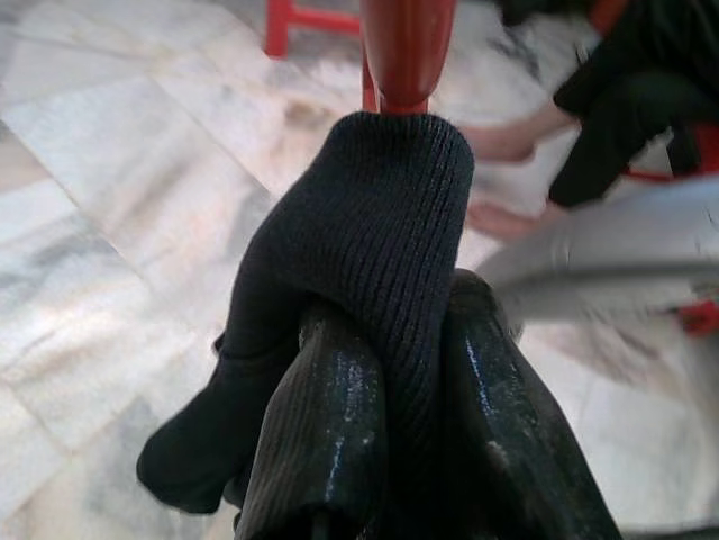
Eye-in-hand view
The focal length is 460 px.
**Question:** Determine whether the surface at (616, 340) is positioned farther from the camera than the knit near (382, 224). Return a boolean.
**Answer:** true

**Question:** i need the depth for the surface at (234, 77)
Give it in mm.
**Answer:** I'd say 1133 mm.

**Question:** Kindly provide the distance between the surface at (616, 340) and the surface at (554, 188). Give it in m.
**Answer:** Somewhere around 0.430 m.

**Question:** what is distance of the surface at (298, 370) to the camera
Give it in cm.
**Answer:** That's 6.5 cm.

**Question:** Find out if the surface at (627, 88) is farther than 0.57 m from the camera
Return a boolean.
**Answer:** true

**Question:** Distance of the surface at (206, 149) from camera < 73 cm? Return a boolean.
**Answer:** false

